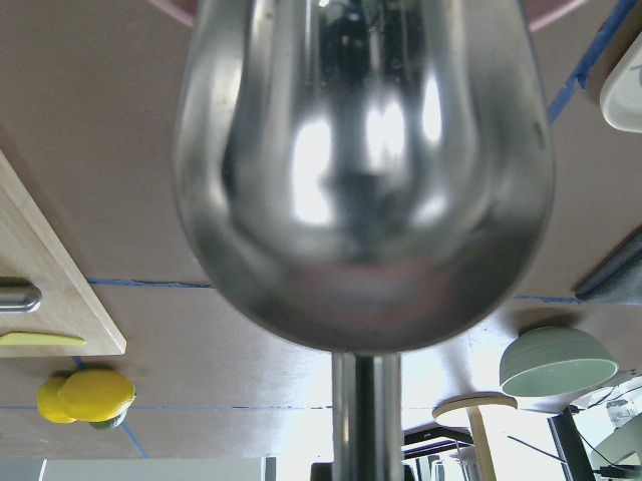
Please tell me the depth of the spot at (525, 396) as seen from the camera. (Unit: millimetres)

609

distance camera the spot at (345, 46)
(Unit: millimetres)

90

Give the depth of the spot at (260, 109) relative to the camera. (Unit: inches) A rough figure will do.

4

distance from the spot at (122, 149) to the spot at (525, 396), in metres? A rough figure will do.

0.57

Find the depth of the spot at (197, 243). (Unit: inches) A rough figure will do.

4

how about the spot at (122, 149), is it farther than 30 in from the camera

No

